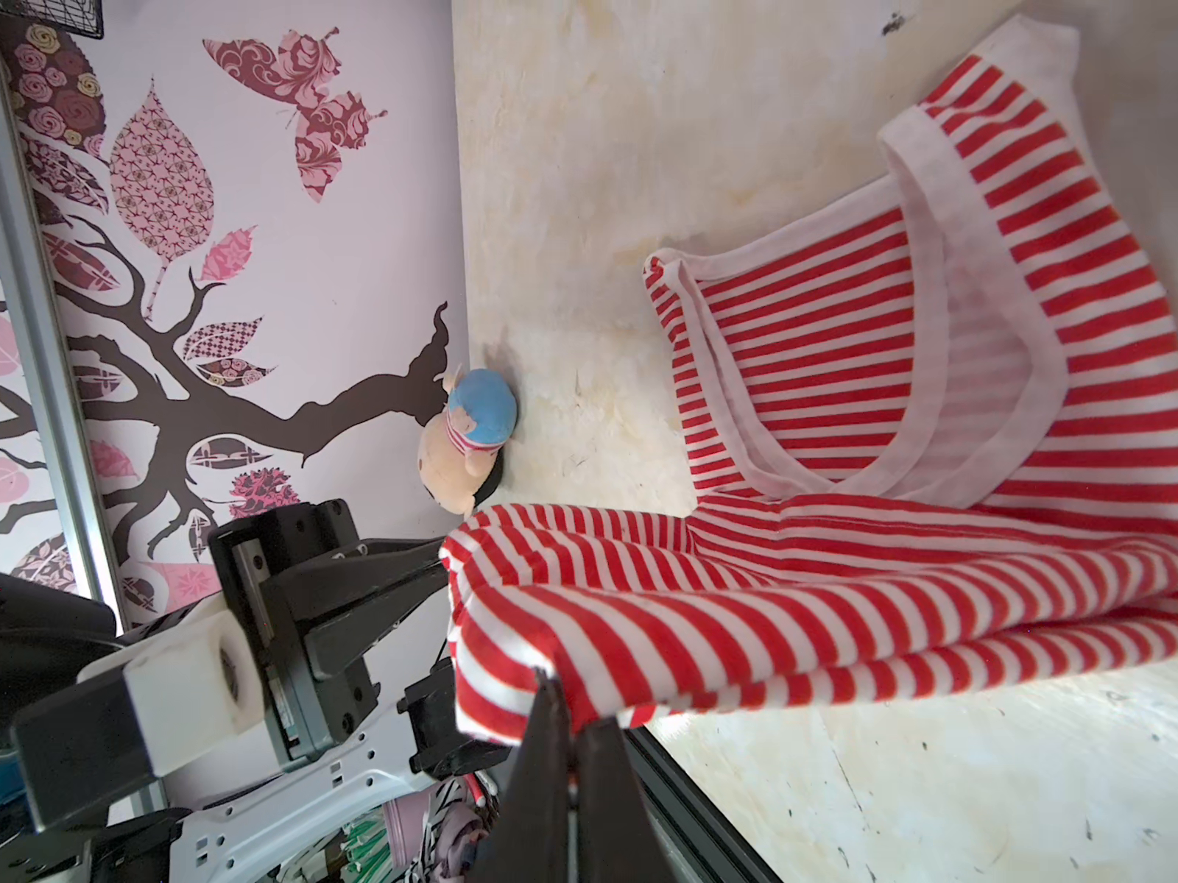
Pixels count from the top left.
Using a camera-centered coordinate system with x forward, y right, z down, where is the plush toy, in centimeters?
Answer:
54.3, -12.6, 1.2
